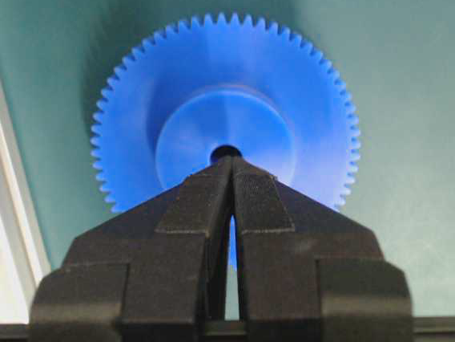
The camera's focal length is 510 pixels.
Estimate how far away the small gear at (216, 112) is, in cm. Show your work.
True size ≈ 9.8 cm
Edges: (94, 113), (353, 111)
Size in pixels = √((353 - 94)² + (113 - 111)²) = 259 px
Distance from the camera = focal length × true size / size in pixels = 510 × 9.8 / 259 = 19.3 cm
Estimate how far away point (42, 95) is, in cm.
20.4
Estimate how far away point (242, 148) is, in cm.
18.7
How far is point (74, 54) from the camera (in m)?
0.199
